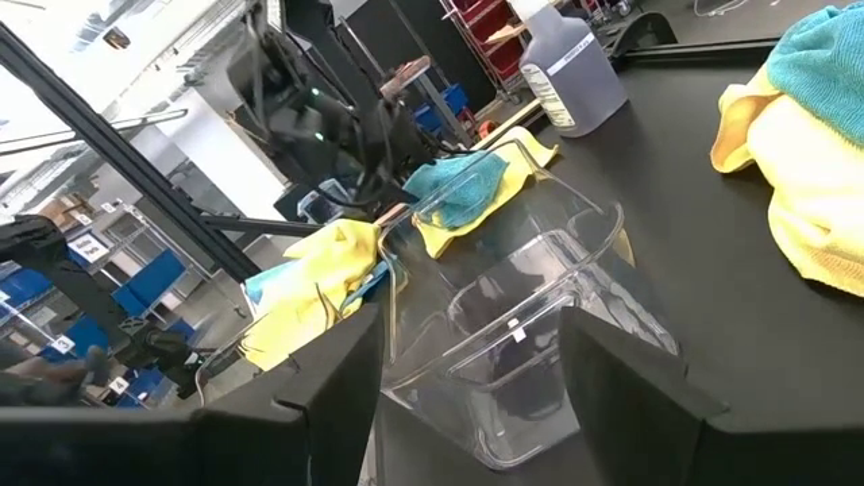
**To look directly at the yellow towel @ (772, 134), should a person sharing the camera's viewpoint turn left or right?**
right

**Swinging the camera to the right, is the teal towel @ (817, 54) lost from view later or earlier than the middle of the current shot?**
later

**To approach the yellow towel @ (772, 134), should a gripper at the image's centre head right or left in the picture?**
right

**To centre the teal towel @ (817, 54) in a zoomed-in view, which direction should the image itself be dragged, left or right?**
left

